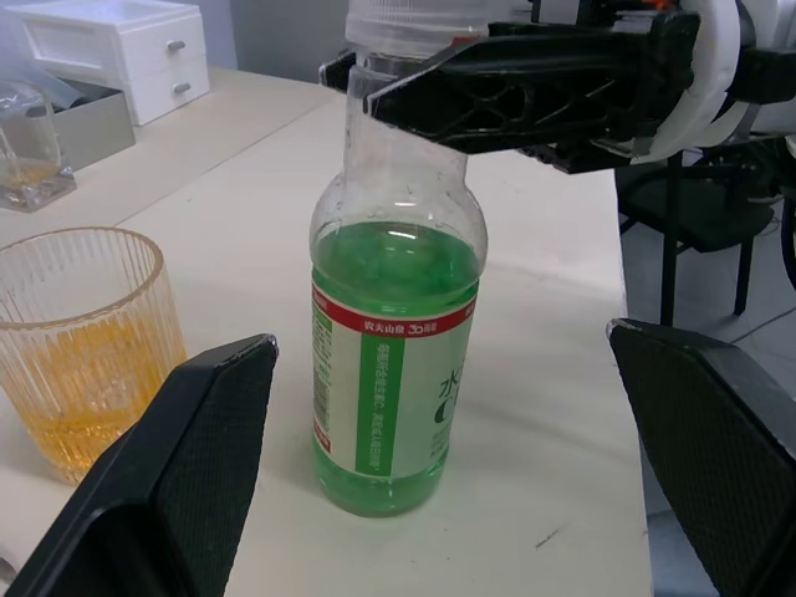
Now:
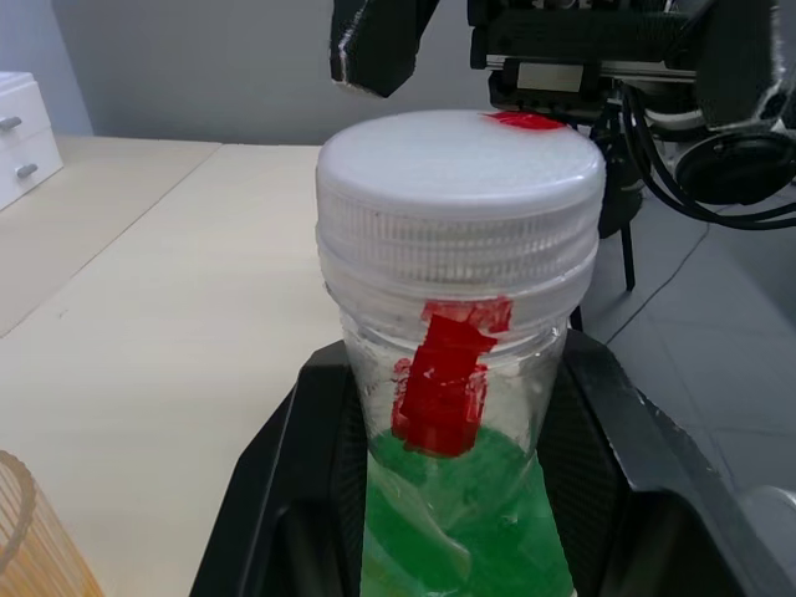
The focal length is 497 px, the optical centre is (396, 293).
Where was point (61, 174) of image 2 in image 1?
[207, 97]
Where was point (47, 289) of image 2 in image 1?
[183, 180]
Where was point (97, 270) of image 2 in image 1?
[222, 173]
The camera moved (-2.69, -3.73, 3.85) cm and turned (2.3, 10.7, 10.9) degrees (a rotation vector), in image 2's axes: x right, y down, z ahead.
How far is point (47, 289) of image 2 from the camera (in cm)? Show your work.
Match in image 1: (183, 180)
Lens distortion: small
With the camera's turn undone = (183, 180) rotated by (-2.3, -10.7, -10.9) degrees = (46, 245)
Parallax in y = 245 - 289 = -44 px
Pixels from centre = 245 - 293 = -48 px
Depth = (focal length * move down - pixels from centre * move ahead) / parallax = (497 * (-3.73) - (-48) * 3.85) / (-44) = (-1853.81 - (-184.8)) / (-44) = -1669.01 / (-44) = 37.9 cm
